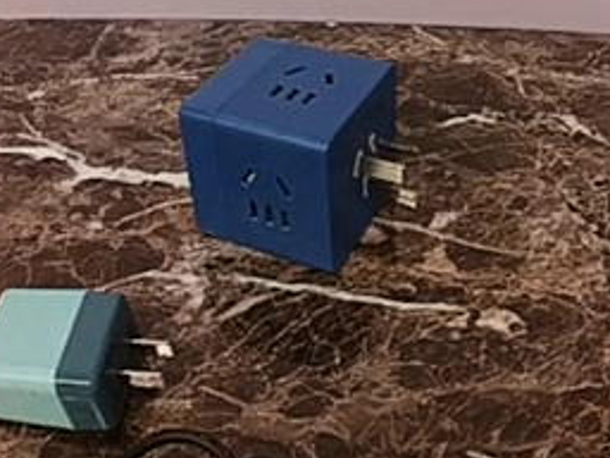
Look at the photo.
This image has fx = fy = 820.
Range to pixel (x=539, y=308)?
~27.8 cm
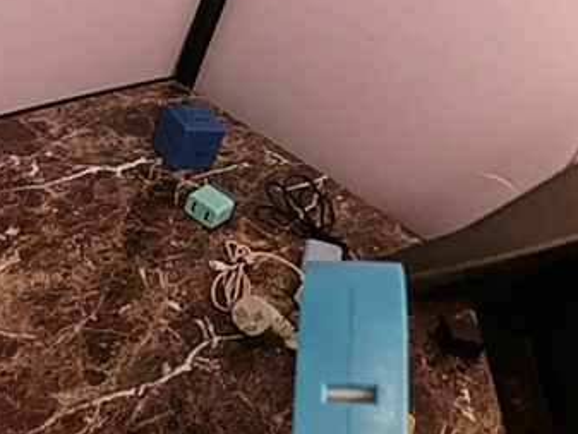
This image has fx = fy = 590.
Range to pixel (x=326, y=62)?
~87.7 cm
